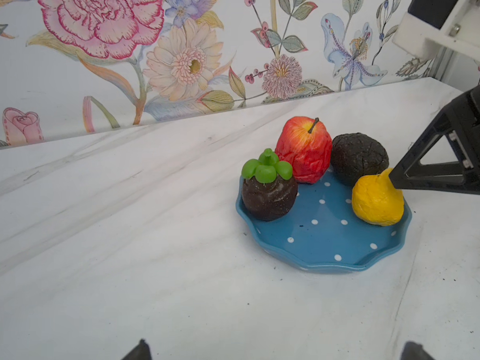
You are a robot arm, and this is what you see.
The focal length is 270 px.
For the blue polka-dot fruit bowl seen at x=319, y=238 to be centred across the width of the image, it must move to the left.
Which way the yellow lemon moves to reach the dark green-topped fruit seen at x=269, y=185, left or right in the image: left.
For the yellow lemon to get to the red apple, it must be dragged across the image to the left.
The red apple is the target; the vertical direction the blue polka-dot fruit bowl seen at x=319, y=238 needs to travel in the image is up.
